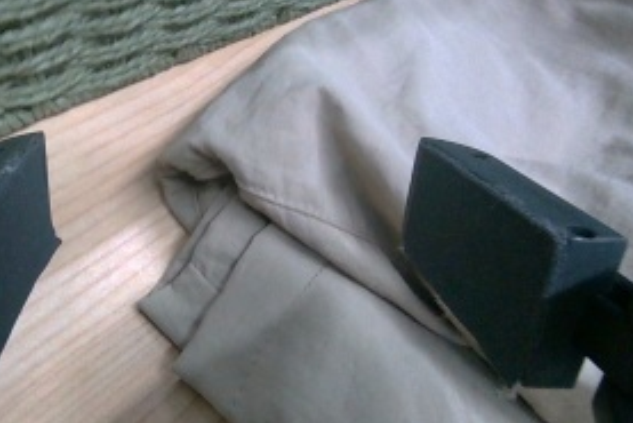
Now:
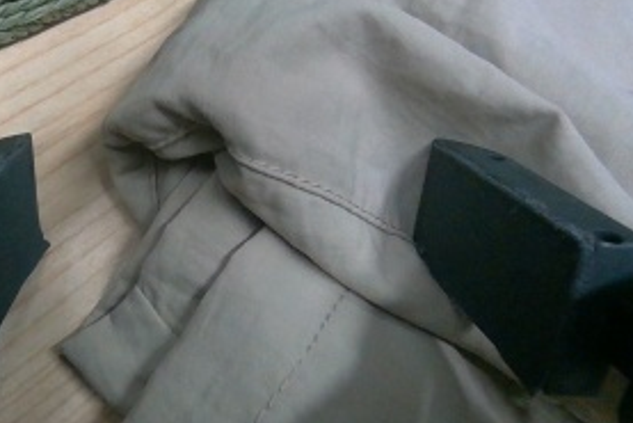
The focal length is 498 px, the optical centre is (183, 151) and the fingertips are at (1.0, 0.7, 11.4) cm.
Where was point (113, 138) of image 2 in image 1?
[167, 171]
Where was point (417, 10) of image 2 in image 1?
[370, 92]
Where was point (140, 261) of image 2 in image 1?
[192, 247]
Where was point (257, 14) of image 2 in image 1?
[256, 94]
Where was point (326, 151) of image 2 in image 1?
[299, 180]
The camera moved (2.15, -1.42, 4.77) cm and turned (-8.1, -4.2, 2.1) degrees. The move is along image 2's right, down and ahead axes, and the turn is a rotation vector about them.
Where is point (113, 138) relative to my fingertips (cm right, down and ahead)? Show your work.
In image 1: (167, 171)
Lens distortion: small
Without the rotation = (167, 171) rotated by (8.1, 4.2, -2.1) degrees = (203, 100)
Parallax in x = 203 - 113 = 90 px
Pixels from centre = 203 - 183 = 20 px
Depth = (focal length * move right - pixels from centre * move ahead) / parallax = (498 * 2.15 - 20 * 4.77) / 90 = (1070.7 - 95.4) / 90 = 975.3 / 90 = 10.8 cm
Right of the camera = (x - centre x) * depth / focal length = (113 - 183) * 10.8 / 498 = -1.5 cm
Down from the camera = (y - centre y) * depth / focal length = (138 - 151) * 10.8 / 498 = -0.3 cm
From the fingertips = (right, down, depth) - fingertips = (-1.5, -0.3, 10.8) - (1.0, 0.7, 11.4) = (-2.5, -1.0, -0.6) cm
Between the fingers? maybe
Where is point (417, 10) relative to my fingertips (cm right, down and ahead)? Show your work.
In image 1: (370, 92)
Lens distortion: small
Without the rotation = (370, 92) rotated by (8.1, 4.2, -2.1) degrees = (415, 8)
Parallax in x = 415 - 417 = -2 px, too small to triangulate
Depth by eye: about 10.9 cm
Right of the camera = (x - centre x) * depth / focal length = (417 - 183) * 10.9 / 498 = 5.1 cm
Down from the camera = (y - centre y) * depth / focal length = (10 - 151) * 10.9 / 498 = -3.1 cm
From the fingertips = (right, down, depth) - fingertips = (5.1, -3.1, 10.9) - (1.0, 0.7, 11.4) = (4.1, -3.8, -0.5) cm
Between the fingers? no
